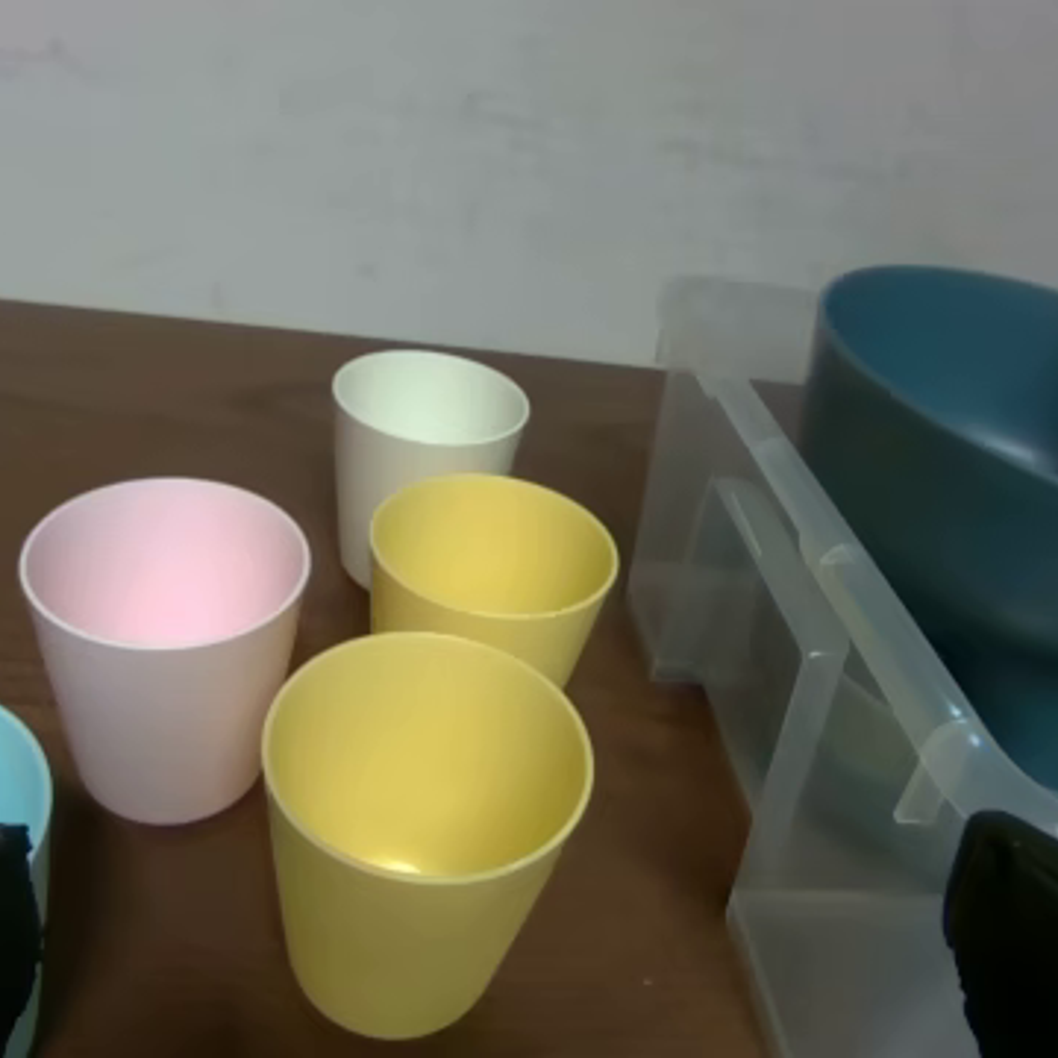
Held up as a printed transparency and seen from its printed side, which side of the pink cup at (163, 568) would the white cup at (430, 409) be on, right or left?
right
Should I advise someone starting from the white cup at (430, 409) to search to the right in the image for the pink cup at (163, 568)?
no
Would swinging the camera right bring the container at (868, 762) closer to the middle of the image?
yes
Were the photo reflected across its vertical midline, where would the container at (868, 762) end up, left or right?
left
